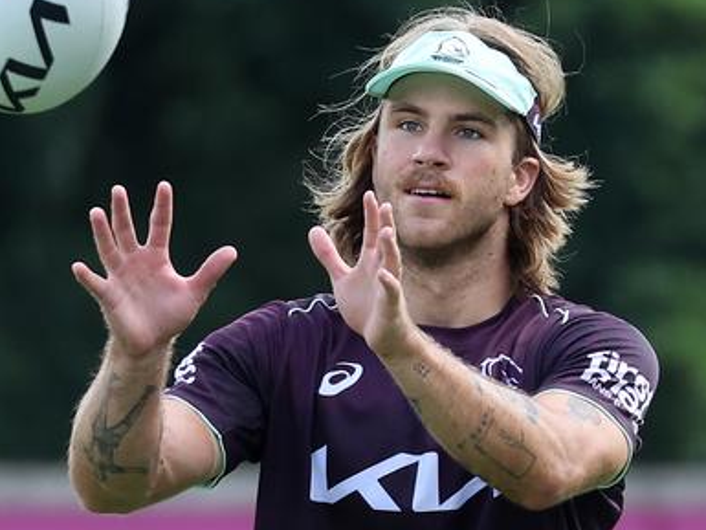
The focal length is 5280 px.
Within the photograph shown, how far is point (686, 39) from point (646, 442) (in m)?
3.22

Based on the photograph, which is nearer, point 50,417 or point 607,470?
point 607,470

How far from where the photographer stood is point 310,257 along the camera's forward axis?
4188 centimetres

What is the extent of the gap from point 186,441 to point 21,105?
2.05 meters

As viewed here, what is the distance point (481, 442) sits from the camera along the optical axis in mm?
9561

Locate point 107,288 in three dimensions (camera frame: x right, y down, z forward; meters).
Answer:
(-0.47, 0.05, 9.99)

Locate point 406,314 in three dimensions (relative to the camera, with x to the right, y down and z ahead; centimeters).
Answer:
(10, 9, 949)

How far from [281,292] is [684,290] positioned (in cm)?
341

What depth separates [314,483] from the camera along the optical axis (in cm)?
1031

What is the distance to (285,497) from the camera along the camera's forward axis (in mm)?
10364

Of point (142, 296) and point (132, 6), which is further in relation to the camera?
point (132, 6)

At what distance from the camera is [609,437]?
10.1 meters

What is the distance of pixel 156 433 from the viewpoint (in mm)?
10013

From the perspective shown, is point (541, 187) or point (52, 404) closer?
point (541, 187)

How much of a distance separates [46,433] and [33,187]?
211cm

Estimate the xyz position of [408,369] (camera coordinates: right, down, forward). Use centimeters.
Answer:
(10, 19, 951)

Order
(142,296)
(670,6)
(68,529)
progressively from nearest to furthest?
(142,296)
(68,529)
(670,6)

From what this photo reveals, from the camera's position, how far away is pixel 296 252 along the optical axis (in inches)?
1666

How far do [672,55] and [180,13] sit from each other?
3878mm

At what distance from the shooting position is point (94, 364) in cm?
4071

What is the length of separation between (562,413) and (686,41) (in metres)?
31.6

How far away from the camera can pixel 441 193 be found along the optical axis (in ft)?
34.6

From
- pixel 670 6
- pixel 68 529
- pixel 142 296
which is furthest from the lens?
pixel 670 6
